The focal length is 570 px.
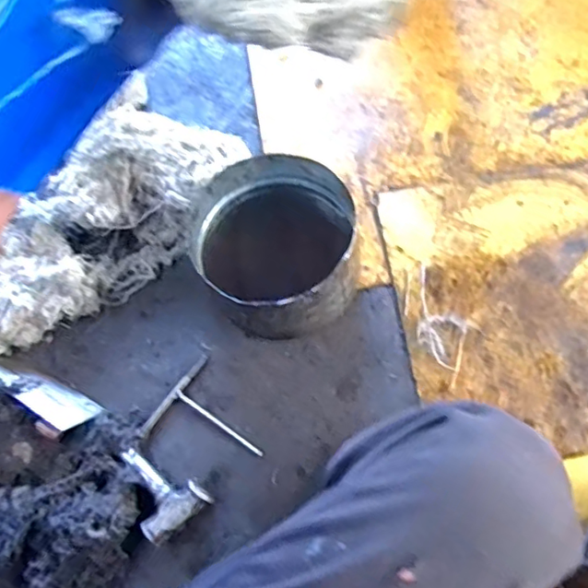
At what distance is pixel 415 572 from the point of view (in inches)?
12.43

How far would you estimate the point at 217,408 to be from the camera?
2.995ft

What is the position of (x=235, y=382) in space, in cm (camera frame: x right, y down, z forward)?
(-9.1, 14.5, 92.3)

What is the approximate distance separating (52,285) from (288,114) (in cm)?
54.3

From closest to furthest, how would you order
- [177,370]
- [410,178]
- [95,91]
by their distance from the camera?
1. [95,91]
2. [177,370]
3. [410,178]

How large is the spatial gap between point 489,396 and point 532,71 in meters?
0.70

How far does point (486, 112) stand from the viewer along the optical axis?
3.624 ft

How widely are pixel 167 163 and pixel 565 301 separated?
0.72 m

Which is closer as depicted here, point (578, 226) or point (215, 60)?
point (578, 226)

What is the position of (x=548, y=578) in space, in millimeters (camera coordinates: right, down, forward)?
(151, 169, 315)

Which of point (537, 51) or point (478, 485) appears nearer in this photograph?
point (478, 485)

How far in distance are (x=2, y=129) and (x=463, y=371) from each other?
2.488 ft

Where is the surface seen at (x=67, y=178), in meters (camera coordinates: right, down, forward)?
(-0.384, -0.197, 1.028)

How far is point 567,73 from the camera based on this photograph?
3.686 ft

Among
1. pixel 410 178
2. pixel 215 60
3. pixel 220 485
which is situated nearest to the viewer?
pixel 220 485

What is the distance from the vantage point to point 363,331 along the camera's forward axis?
942mm

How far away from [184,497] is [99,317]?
1.190ft

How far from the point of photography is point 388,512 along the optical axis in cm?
33.6

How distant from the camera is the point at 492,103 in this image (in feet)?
3.65

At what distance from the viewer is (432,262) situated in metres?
0.97

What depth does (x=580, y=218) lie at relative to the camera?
3.204 ft

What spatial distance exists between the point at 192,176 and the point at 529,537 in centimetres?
83.3

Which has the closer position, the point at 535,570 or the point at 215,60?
the point at 535,570
